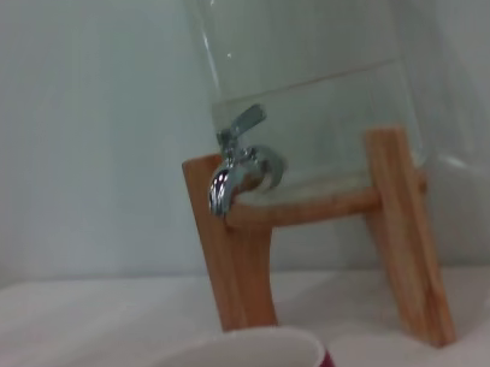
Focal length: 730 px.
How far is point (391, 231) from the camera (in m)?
0.473
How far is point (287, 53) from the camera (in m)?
0.494
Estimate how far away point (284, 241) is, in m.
0.726
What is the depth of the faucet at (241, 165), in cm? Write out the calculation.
Physical span ≈ 4.6 cm
Endpoints: (221, 130), (254, 189)
Apparent span = sqrt((254 - 221)^2 + (189 - 130)^2) = 68 px
Distance = focal length * physical span / apparent span = 730 * 4.6 / 68 = 49.4 cm
